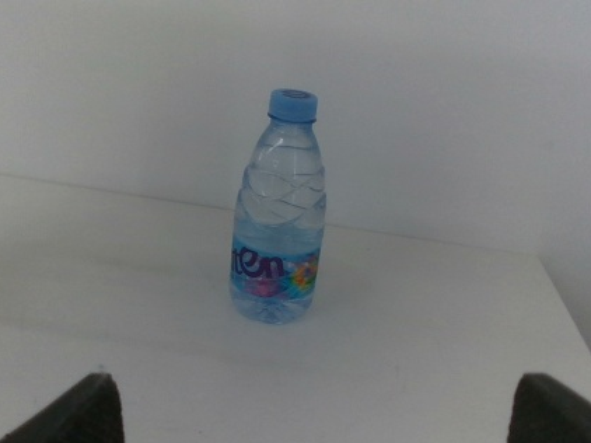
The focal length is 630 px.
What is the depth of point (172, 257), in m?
0.548
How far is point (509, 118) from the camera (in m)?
0.587
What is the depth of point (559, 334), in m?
0.523
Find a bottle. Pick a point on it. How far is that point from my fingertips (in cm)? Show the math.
Where the fingertips would meet: pixel (318, 420), depth ≈ 11.9 cm
Bottle: pixel (280, 201), depth ≈ 42.3 cm
Forward = object depth − fingertip depth = 42.3 − 11.9 = 30.4 cm
Right of the fingertips ≈ -0.8 cm
Down from the fingertips ≈ -6.5 cm
Distance = √(forward² + right² + down²) = √(30.4² + (-0.8)² + (-6.5)²) = 31.1 cm
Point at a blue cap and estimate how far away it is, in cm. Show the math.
Position in the image: (293, 104)
Opposite edges: (271, 103), (315, 108)
Apparent span = √((315 − 271)² + (108 − 103)²) = 44 px
Physical span ≈ 2.9 cm
Depth = focal length × physical span ÷ apparent span = 630 × 2.9 ÷ 44 = 41.5 cm
